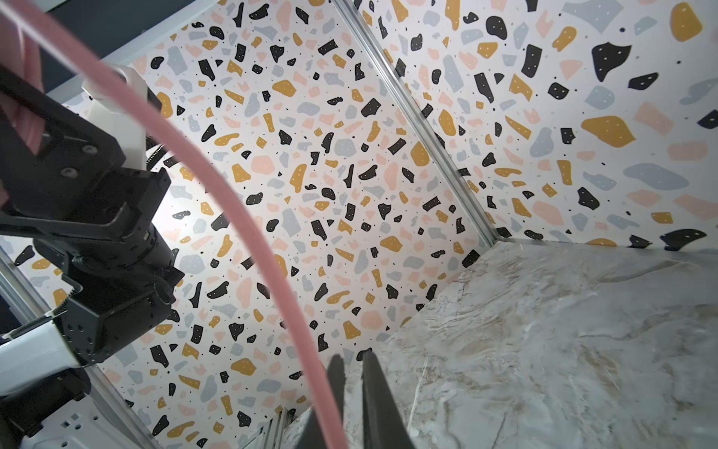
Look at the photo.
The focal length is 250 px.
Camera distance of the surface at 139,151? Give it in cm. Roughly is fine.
Approximately 20cm.
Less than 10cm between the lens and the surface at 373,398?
Yes.
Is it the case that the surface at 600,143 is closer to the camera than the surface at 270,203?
Yes.
